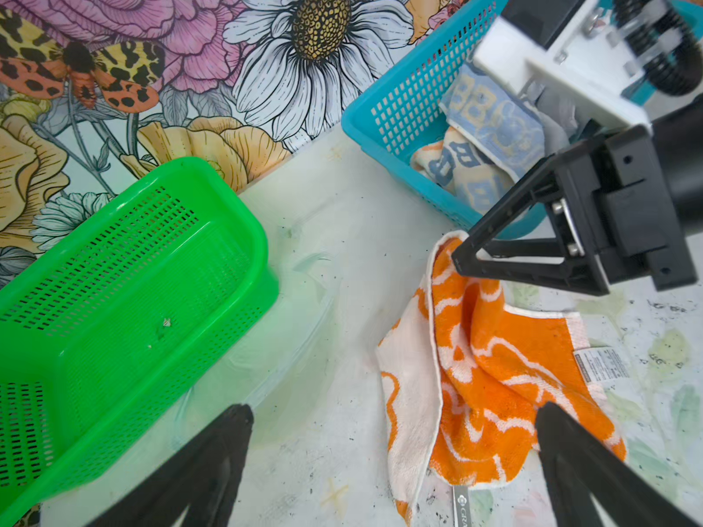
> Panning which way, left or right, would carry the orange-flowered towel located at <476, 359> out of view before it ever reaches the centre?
left
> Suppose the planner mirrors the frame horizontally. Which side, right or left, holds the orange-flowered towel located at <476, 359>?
left
